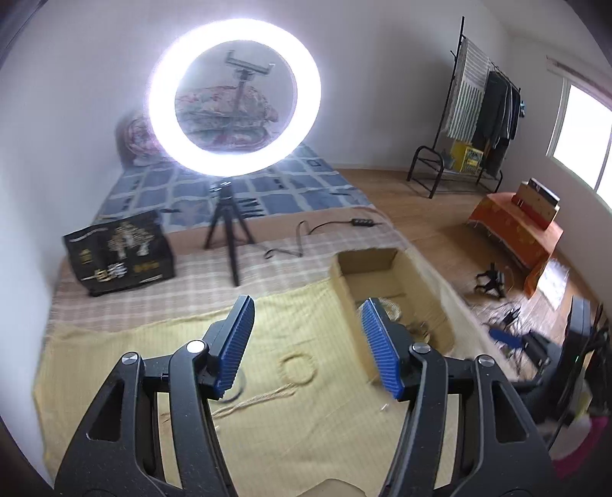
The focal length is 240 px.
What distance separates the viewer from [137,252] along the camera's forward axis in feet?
1.217

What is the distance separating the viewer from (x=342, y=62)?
52.04 inches

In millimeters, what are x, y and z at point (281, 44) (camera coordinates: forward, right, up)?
(241, -35, 274)

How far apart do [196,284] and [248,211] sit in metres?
0.311

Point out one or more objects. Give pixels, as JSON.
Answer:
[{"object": "bead bracelet", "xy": [297, 368]}, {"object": "box", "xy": [346, 285]}]

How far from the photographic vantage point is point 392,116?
5.742 feet

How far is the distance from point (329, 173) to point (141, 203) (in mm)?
781

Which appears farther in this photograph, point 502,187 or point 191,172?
point 502,187

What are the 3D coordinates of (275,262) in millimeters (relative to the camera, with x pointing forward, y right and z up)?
(517, -69, -47)

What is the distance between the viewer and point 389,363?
0.076 m

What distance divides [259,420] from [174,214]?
590mm

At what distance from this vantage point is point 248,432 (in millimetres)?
243

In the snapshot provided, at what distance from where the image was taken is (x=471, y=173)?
1.886 meters

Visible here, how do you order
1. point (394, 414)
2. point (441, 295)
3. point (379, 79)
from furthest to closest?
point (379, 79), point (441, 295), point (394, 414)

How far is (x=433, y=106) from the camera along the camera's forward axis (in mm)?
1775

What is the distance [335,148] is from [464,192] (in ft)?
4.951

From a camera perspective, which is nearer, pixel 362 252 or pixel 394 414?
pixel 394 414

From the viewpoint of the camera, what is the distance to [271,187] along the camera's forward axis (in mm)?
828
